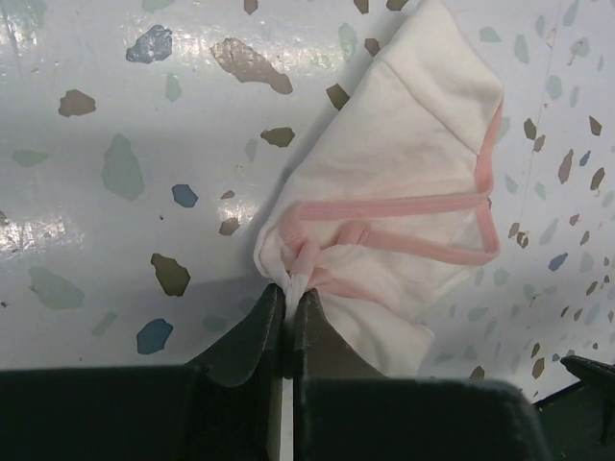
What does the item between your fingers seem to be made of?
It seems to be made of soft fabric.

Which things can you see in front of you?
I can see a pale cloth with pink trim, my dark gripper fingers, a speckled surface, and part of a dark object at the lower right edge.

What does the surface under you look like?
It is a shiny, pale surface speckled with brown, green and blue-grey chips, like terrazzo.

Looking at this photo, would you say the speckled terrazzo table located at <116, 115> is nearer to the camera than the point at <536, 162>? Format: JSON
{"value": true}

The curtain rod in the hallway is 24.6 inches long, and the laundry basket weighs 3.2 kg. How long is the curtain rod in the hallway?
The curtain rod in the hallway is 24.6 inches long.

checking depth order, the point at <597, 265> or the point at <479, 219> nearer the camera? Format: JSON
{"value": "point at <479, 219>"}

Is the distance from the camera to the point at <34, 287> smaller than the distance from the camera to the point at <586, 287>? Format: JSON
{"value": true}

